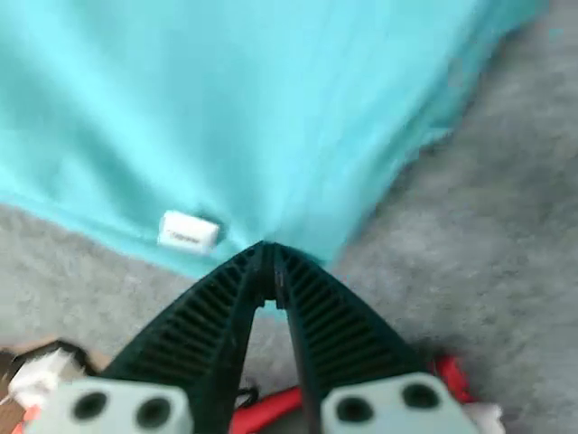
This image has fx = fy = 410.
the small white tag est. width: 2.6 centimetres
